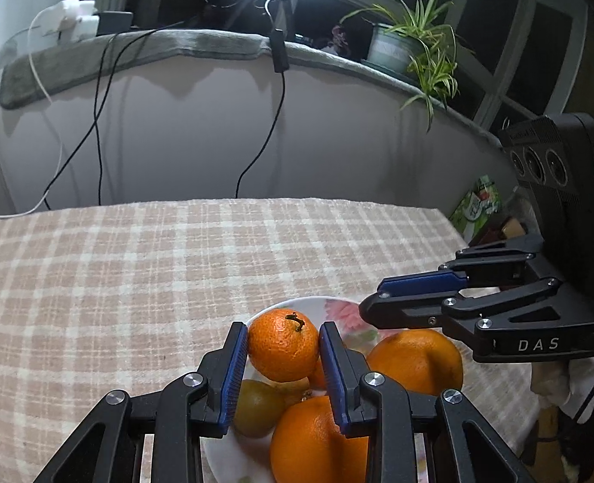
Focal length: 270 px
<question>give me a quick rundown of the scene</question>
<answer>Dark gripper fingers with blue pads are at a small orange citrus fruit, over a white dish with more fruit in it. The dish sits on a checked tablecloth, and a second gripper comes in from the right. Behind the table there's a pale wall with cables hanging down and a ledge with a plant on it.</answer>
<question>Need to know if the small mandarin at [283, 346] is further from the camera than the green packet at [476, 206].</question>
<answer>No.</answer>
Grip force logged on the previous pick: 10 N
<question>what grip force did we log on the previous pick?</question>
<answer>The previous pick logged a grip force of 10 N.</answer>
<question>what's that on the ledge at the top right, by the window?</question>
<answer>a potted plant</answer>
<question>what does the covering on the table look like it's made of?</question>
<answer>woven fabric</answer>
